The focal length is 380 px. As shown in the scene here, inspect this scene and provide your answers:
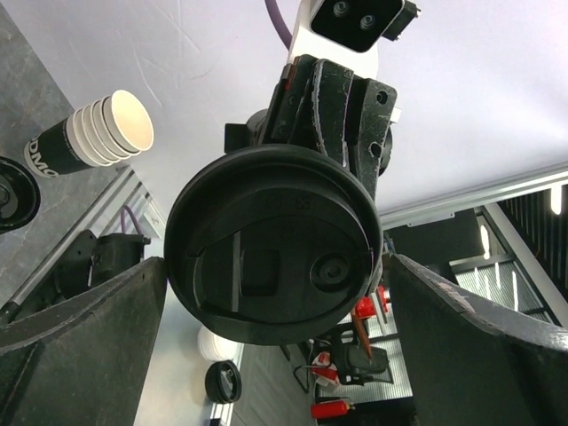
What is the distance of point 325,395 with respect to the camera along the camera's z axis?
4.062 meters

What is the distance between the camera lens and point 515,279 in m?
3.939

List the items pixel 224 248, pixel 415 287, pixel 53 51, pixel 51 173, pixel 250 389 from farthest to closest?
pixel 250 389
pixel 53 51
pixel 51 173
pixel 224 248
pixel 415 287

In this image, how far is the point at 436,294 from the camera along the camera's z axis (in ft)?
0.338

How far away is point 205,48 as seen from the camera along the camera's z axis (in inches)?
26.13

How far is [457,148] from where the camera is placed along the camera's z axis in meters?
0.742

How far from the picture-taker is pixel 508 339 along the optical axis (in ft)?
0.235

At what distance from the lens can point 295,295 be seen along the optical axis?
0.510 feet

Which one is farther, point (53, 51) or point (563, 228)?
point (563, 228)

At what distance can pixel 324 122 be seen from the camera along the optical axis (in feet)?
0.671

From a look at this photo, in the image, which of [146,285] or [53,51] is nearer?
[146,285]

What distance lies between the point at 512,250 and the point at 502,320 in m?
4.482

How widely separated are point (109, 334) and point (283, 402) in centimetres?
354.0

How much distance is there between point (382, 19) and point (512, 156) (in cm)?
64.6

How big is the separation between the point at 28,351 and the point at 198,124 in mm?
715

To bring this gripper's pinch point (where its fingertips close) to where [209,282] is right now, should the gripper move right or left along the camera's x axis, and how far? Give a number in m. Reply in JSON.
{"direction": "left", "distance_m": 0.026}

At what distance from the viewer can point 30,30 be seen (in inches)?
25.25

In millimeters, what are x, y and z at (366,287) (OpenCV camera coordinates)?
(34, 31, 159)

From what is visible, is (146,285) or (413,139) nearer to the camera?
(146,285)

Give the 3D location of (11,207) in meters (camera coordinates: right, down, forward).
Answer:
(-0.334, -0.007, 0.463)

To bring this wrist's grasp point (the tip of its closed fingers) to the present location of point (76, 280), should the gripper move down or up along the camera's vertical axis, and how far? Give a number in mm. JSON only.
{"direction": "down", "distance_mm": 77}

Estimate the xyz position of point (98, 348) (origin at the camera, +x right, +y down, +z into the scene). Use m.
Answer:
(-0.045, 0.033, 0.092)

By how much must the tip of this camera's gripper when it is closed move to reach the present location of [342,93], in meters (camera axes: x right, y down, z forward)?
(0.035, -0.085, 0.063)

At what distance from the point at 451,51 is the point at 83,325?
2.312 ft

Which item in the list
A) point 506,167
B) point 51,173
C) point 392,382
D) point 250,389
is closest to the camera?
point 51,173

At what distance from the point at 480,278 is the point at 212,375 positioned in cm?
404.7

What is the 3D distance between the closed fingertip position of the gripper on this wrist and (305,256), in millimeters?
13
